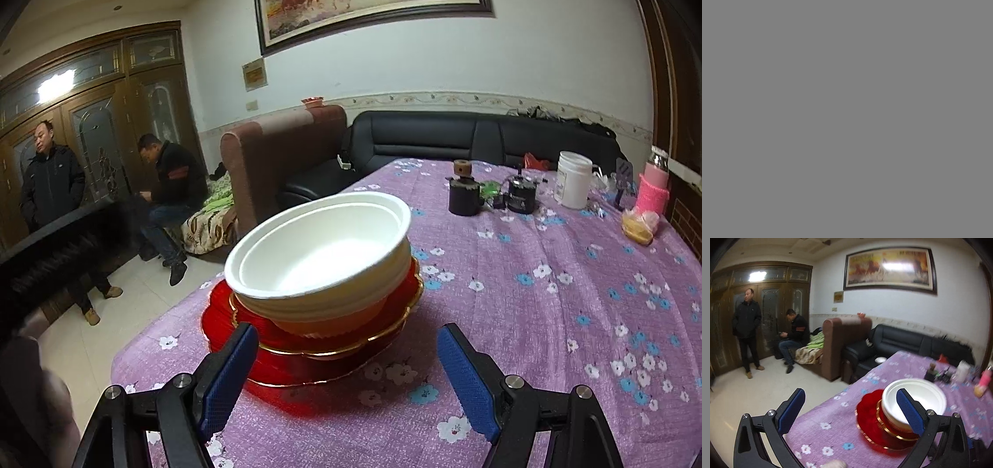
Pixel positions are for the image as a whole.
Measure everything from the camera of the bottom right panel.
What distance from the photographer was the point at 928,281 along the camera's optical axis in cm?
110.7

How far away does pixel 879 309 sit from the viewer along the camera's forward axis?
72.80 inches

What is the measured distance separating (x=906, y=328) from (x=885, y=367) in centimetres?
146.6

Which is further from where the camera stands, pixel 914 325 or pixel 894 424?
pixel 914 325

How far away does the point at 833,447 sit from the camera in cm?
17.3

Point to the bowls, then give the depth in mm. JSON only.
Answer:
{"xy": [918, 397], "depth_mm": 235}

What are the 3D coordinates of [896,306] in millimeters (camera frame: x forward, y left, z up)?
(1635, -797, 887)

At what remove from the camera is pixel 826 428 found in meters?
0.220

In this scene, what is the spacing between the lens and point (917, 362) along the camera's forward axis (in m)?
0.633

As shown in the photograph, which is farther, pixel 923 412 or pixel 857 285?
pixel 857 285

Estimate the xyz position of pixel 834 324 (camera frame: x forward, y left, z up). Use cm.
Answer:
(126.8, 20.8, 39.0)

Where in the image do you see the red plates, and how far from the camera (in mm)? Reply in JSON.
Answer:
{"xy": [871, 420], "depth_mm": 255}

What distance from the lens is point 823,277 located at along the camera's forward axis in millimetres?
2389

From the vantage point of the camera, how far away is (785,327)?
2.533 m

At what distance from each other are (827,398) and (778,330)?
2.325 m

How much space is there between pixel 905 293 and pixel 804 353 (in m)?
2.046

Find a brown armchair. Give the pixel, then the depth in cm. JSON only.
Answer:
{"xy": [844, 340], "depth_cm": 151.5}

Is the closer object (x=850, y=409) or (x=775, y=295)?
(x=850, y=409)

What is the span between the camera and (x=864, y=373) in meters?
1.349

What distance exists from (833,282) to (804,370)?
86.52 inches
